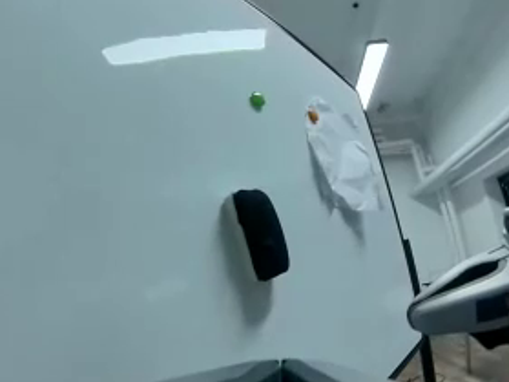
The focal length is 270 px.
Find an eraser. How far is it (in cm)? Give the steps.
Position in the image: (263, 234)
Edges: (248, 191), (277, 276)
Size in pixels = sqrt((277 - 248)**2 + (276 - 191)**2) = 90 px
Physical size ~ 10.6 cm
Depth = focal length * physical size / size in pixels = 270 * 10.6 / 90 = 31.8 cm
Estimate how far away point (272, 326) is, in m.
0.34
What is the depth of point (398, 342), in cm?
60.6
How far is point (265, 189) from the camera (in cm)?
40.5
